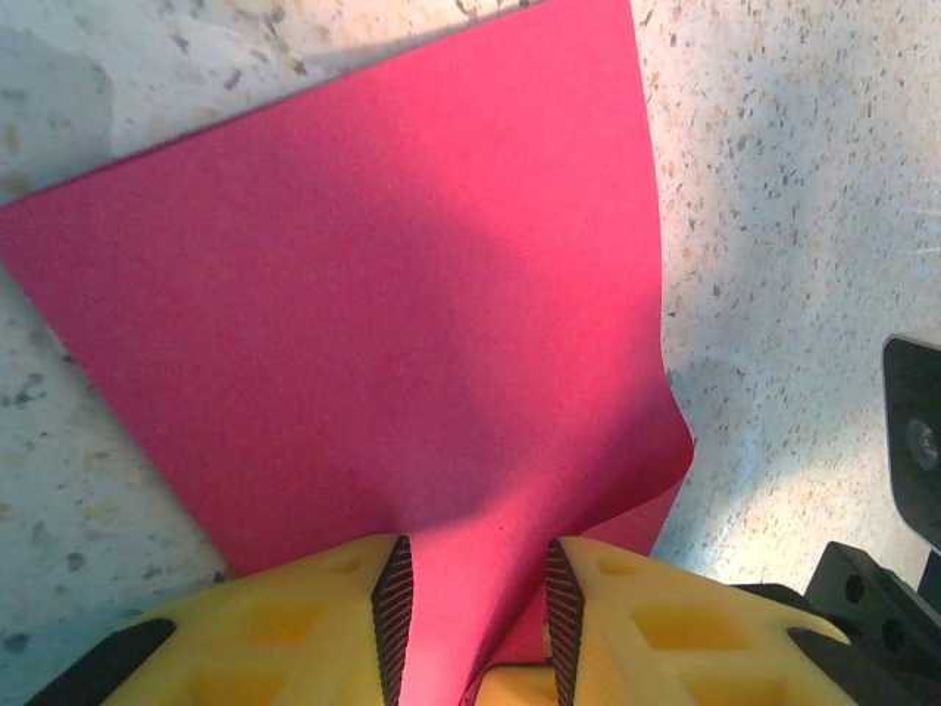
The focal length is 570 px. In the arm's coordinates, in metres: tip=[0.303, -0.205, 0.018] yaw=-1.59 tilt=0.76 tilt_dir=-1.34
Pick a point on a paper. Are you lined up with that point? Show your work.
Paper: at (363, 305)
Spot straight below the gripper: (445, 539)
Error right in the picture ≈ -0.014 m
Error up in the picture ≈ 0.043 m
Picture right, in the arm's axes = (cos(yaw), sin(yaw)) = (cos(-1.59), sin(-1.59)) = (-0.019, -1.000)
Picture up, in the arm's axes = (-sin(yaw), cos(yaw)) = (1.000, -0.019)
Move = error right × picture right + error up × picture up = -0.014 × (-0.019, -1.000) + 0.043 × (1.000, -0.019) = (0.043, 0.013) m
New position = tip + move = (0.303, -0.205) + (0.043, 0.013) = (0.346, -0.192) m
Length of the move = √(0.043² + 0.013²) = 0.045 m
Lined up (within 0.02 m)? 0.045 ≥ 0.02, so no
